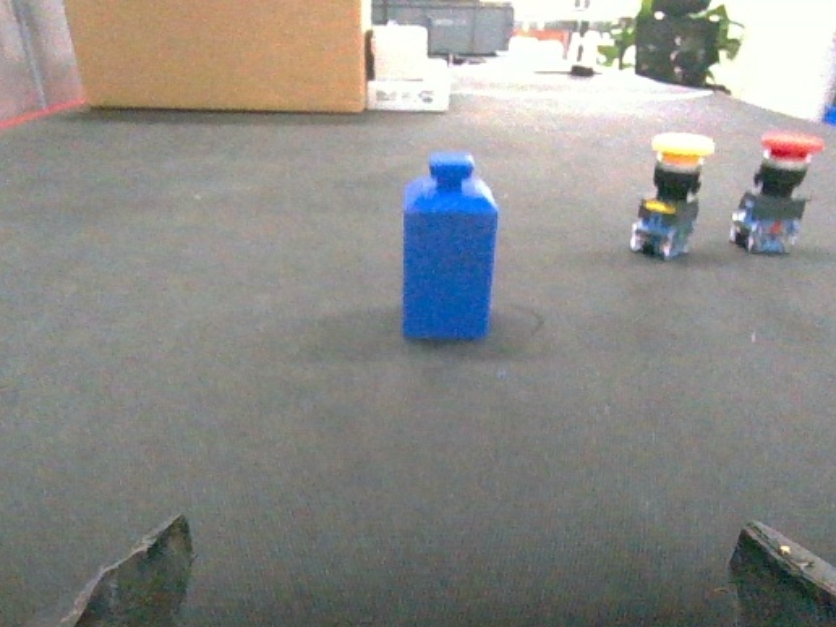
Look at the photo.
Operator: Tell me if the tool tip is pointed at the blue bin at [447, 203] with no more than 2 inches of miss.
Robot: Yep
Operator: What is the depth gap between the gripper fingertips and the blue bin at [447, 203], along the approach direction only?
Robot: 0.252 metres
